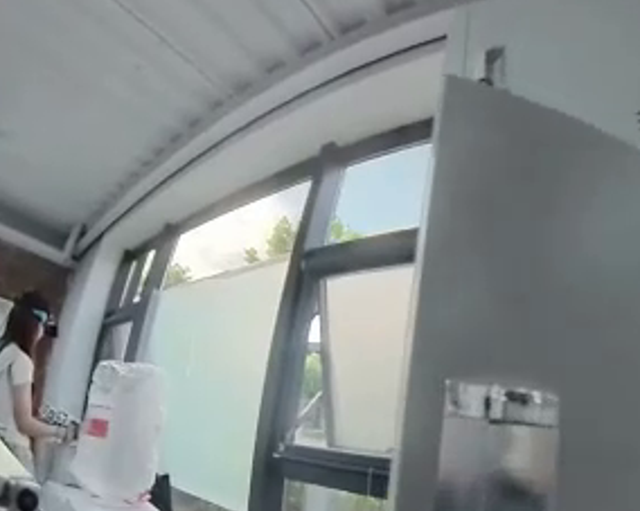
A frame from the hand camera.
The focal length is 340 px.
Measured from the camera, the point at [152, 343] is 237.3 cm away.
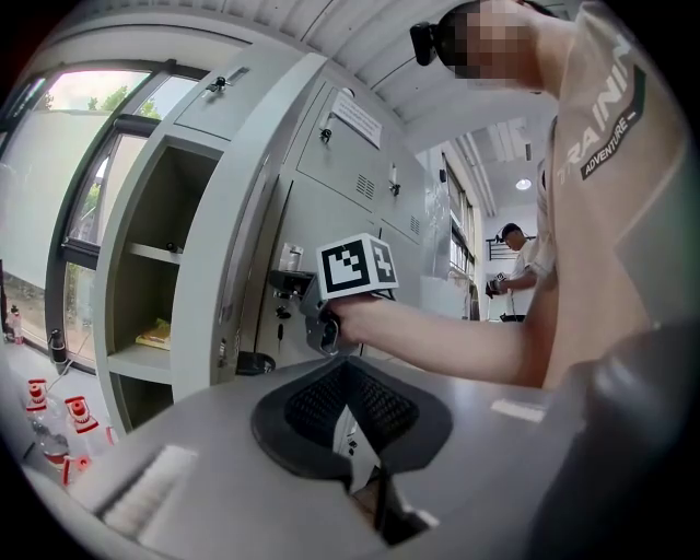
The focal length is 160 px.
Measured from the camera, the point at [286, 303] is 31.2 cm away.
